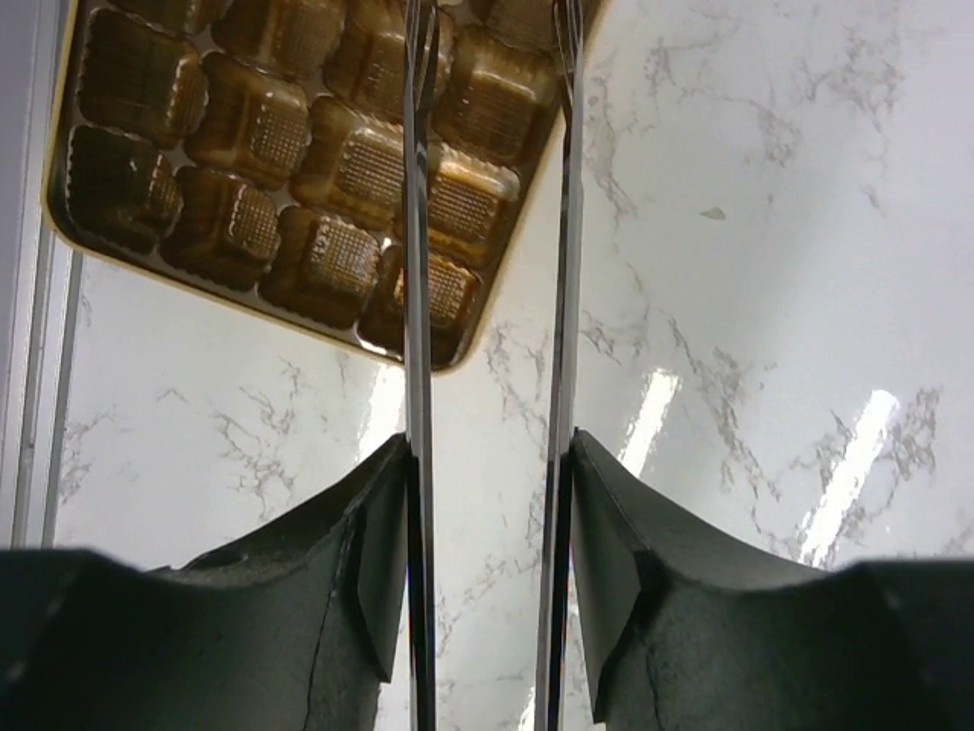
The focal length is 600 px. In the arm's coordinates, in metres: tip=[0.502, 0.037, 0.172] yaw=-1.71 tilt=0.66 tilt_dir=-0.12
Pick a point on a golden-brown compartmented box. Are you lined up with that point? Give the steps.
Golden-brown compartmented box: pixel (229, 153)
Spot straight below the gripper: (498, 338)
Offset right in the image: about -0.117 m
Offset up in the image: about 0.087 m
Image right, in the arm's axes = (cos(yaw), sin(yaw)) = (cos(-1.71), sin(-1.71)) = (-0.139, -0.990)
Image up, in the arm's axes = (-sin(yaw), cos(yaw)) = (0.990, -0.139)
Move = offset right * image right + offset up * image up = -0.117 * (-0.139, -0.990) + 0.087 * (0.990, -0.139) = (0.102, 0.104) m
Goal = tip + move = (0.502, 0.037) + (0.102, 0.104) = (0.604, 0.141) m
Distance to move = sqrt(0.102^2 + 0.104^2) = 0.146 m
Lined up (within 0.02 m)? 0.146 >= 0.02, so no
